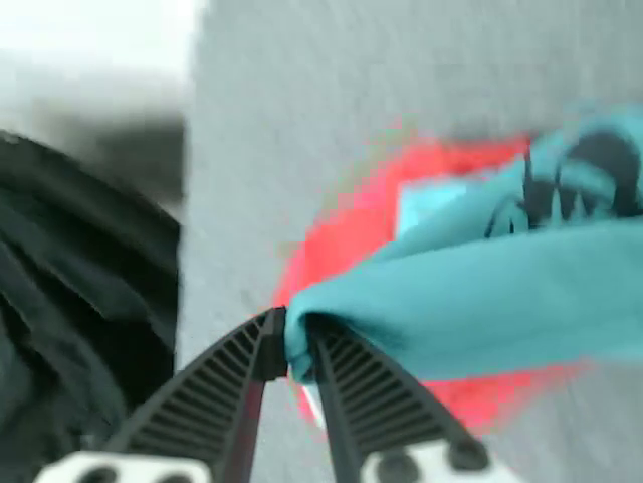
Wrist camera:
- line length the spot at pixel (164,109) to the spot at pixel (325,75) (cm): 49.1
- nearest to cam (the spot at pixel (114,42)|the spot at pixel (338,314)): spot at pixel (338,314)
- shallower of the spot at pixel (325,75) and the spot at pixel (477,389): spot at pixel (477,389)
